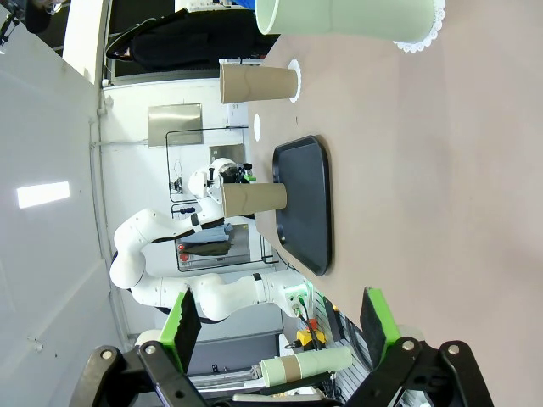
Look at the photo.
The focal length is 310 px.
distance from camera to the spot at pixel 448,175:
0.26 m
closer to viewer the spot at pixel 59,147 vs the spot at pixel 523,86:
the spot at pixel 523,86
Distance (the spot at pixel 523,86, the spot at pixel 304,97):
0.47 m
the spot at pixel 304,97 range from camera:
0.59 m
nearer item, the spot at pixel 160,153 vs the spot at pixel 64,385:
the spot at pixel 64,385
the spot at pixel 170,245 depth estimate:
4.27 m
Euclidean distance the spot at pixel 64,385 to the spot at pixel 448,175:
3.16 m
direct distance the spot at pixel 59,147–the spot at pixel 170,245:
2.12 m
